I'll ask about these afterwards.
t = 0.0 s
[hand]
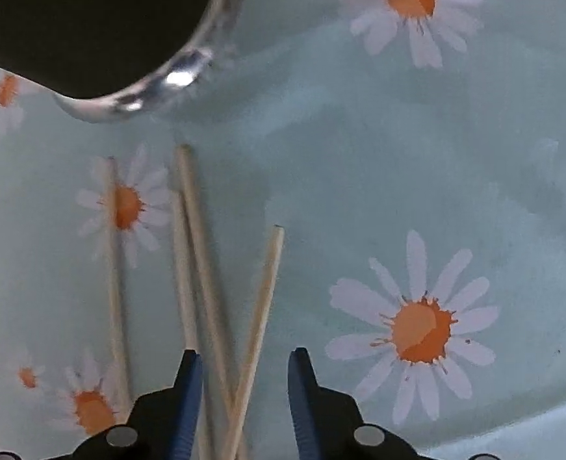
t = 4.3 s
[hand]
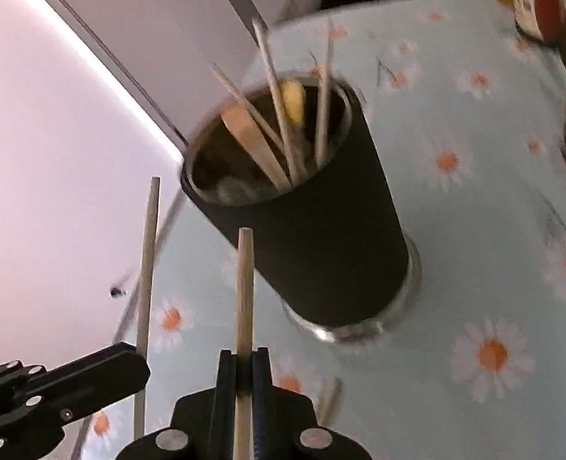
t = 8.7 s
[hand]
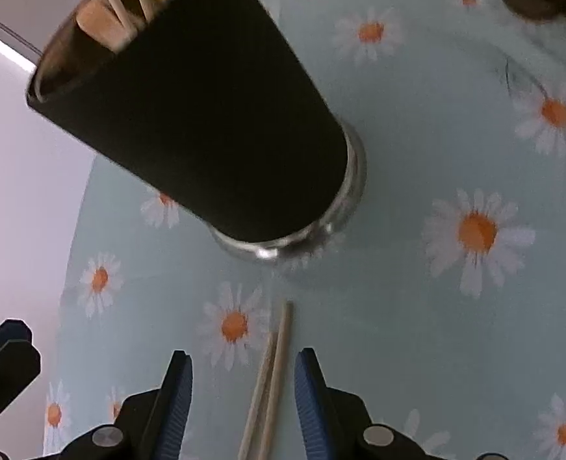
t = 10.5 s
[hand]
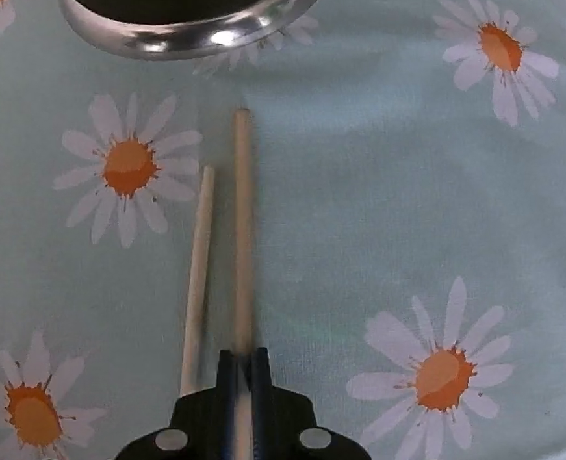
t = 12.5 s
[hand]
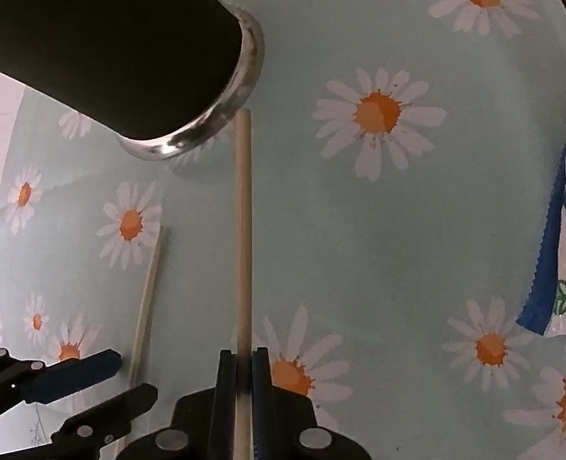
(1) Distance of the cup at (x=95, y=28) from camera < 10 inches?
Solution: yes
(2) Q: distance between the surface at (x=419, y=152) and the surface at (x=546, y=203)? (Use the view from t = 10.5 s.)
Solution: 2.3 inches
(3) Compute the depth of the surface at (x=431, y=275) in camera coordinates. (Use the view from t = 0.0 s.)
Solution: 5.3 inches
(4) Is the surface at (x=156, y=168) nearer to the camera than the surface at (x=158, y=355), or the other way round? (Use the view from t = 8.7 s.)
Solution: the surface at (x=156, y=168)
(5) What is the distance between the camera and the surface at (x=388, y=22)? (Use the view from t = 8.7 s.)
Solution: 11.2 inches
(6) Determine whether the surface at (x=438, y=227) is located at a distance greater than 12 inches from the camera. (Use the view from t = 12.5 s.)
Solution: no
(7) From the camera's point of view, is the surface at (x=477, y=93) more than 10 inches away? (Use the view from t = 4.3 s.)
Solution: yes
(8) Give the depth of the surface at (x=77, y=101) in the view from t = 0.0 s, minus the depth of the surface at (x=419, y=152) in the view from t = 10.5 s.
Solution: 1.4 inches
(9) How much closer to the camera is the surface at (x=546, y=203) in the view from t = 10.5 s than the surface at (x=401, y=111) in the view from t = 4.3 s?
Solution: 11.1 inches
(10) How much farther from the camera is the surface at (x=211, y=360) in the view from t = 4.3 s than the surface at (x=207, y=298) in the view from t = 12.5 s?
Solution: 5.4 inches
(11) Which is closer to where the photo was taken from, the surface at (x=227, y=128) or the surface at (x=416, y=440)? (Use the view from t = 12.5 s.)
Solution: the surface at (x=416, y=440)
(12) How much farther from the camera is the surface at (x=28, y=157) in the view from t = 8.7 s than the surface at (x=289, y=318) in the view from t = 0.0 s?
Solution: 46.8 inches
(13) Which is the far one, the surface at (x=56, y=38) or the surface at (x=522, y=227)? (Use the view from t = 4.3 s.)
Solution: the surface at (x=56, y=38)
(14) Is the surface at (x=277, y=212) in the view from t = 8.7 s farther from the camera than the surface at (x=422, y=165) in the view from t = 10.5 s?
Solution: yes
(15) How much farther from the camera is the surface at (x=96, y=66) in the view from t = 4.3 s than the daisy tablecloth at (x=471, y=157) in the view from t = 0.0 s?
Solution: 52.6 inches
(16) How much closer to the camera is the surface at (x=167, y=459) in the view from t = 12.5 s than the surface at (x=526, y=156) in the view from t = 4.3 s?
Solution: 9.8 inches
